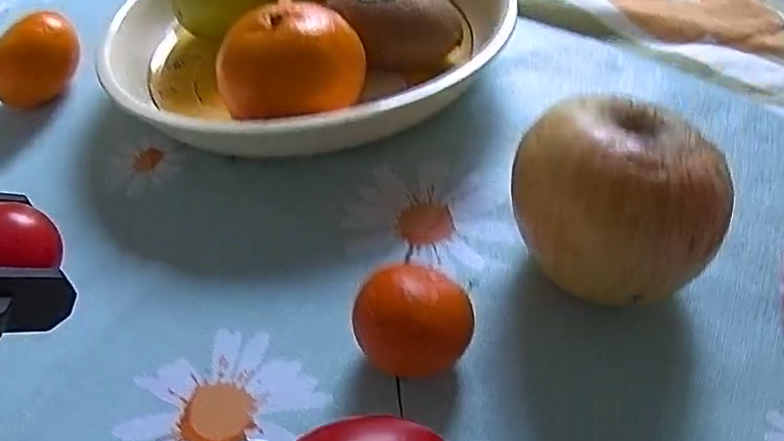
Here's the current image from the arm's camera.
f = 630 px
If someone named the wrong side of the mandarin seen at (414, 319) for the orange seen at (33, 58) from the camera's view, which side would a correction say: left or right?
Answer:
left
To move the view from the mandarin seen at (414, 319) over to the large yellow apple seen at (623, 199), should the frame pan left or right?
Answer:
right
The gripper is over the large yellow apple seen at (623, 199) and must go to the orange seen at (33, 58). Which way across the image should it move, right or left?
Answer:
left
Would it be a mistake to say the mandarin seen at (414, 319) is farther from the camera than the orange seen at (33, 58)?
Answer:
yes
